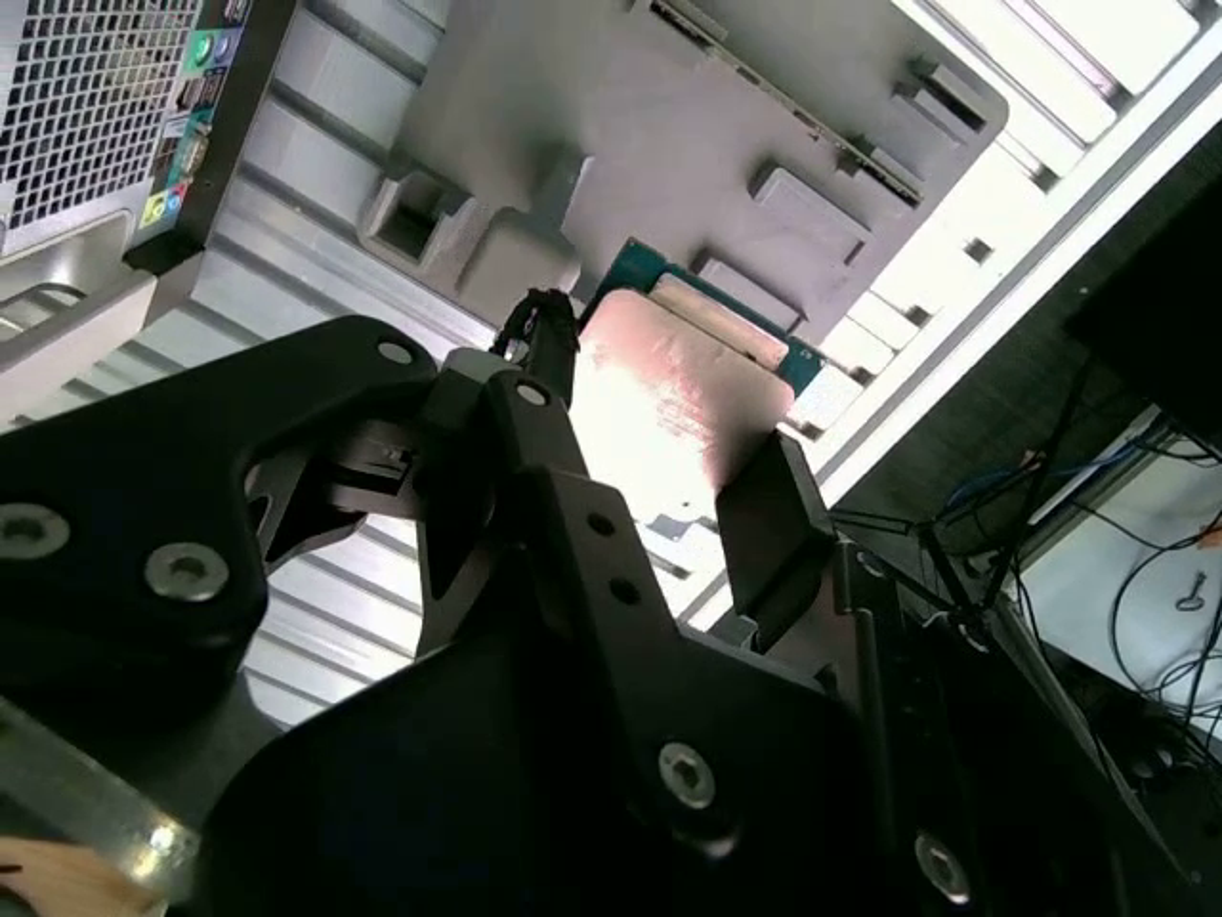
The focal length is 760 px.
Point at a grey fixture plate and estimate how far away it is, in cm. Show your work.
Position in the image: (600, 77)
Opposite edges: (423, 87), (945, 191)
Span in pixels = √((945 - 423)² + (191 - 87)²) = 532 px
Physical span ≈ 23.2 cm
Depth = focal length × physical span / span in pixels = 760 × 23.2 / 532 = 33.1 cm
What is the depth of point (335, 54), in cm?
31.7
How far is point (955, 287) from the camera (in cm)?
36.4
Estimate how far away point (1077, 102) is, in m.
0.32
